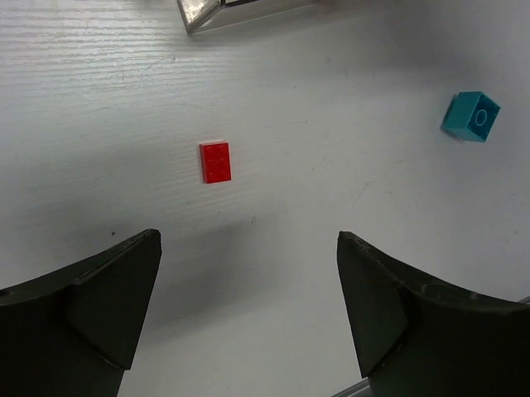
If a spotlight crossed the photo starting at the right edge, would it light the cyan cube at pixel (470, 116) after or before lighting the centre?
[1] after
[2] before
[2] before
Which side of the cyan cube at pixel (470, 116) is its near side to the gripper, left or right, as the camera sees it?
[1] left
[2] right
[1] left
